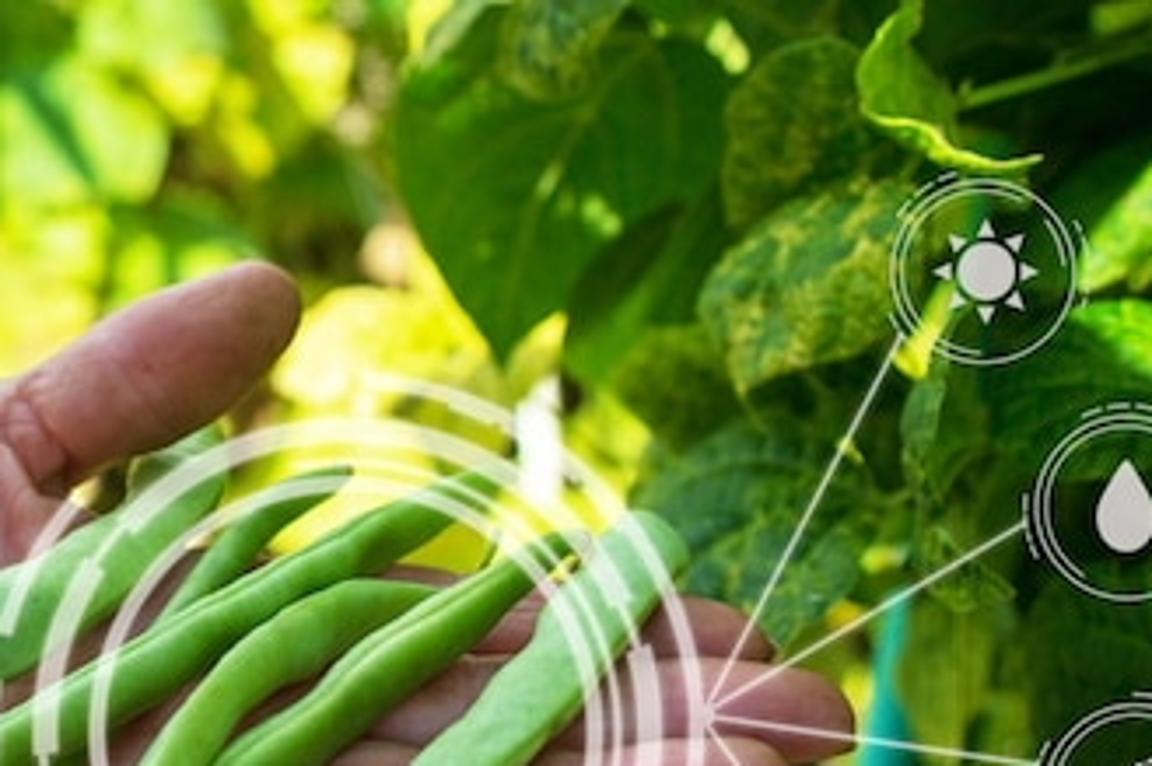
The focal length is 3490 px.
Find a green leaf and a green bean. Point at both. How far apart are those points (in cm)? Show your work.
Green leaf: pixel (544, 166), depth ≈ 61.3 cm
Green bean: pixel (19, 736), depth ≈ 53.6 cm
Difference across the image ≈ 13.1 cm
Depth difference = 61.3 − 53.6 = 7.7 cm
Straight-line distance = √(difference across the image² + depth difference²) = √(13.1² + 7.7²) = 15.2 cm
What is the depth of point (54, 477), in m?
0.621
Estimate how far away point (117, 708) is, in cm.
54.5
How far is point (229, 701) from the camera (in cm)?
53.7
